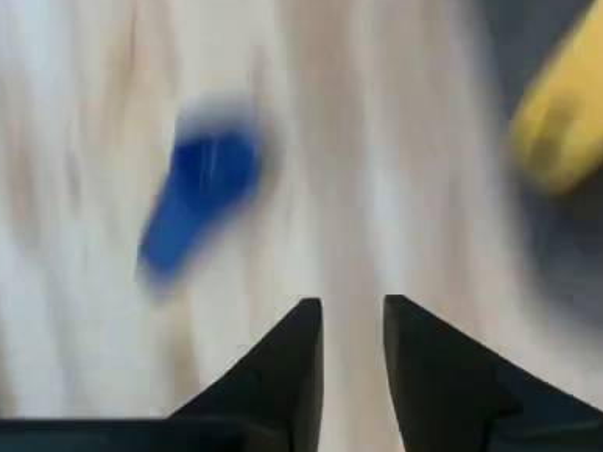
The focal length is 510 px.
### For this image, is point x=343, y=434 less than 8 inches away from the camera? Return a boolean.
False

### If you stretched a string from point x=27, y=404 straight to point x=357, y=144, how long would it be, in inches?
13.1 inches or so.

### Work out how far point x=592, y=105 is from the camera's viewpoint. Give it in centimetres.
Its depth is about 15.2 centimetres.

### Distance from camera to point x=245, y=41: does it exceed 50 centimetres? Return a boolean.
False

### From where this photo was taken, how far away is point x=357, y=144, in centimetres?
It's about 25.5 centimetres away.

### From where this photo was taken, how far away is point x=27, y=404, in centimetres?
I'd say 39.2 centimetres.

